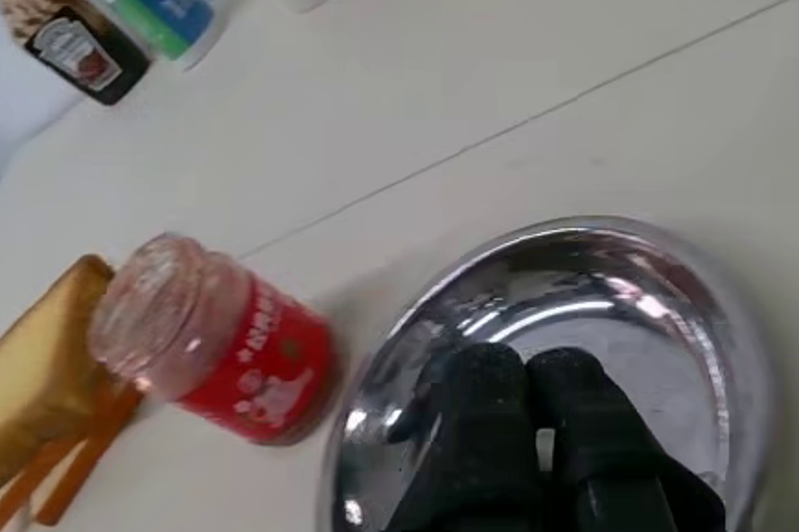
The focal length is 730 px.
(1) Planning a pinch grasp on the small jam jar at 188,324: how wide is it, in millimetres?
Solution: 55
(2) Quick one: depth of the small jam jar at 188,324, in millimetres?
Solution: 245
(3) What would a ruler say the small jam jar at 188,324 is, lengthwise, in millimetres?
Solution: 89
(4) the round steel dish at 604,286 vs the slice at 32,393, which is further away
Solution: slice
